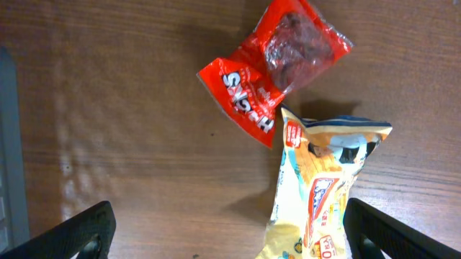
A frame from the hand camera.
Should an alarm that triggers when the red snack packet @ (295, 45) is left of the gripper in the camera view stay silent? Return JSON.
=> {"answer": "yes"}
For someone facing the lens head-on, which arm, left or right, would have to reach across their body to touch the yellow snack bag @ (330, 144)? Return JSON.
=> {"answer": "right"}
